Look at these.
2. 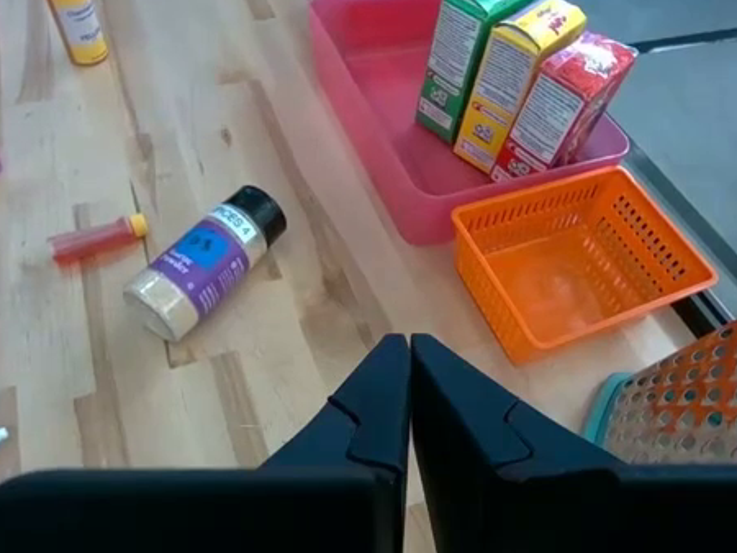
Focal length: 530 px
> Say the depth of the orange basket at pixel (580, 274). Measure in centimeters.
Approximately 41.3 cm.
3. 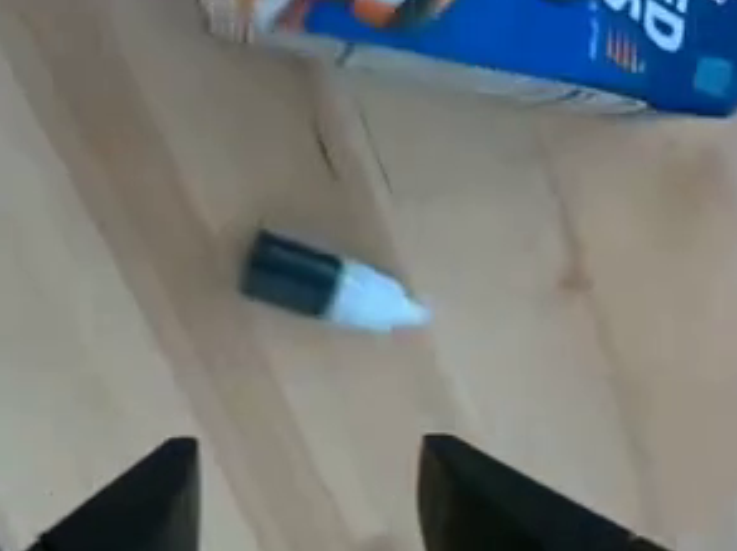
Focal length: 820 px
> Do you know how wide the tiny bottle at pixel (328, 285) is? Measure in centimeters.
About 1.7 cm.
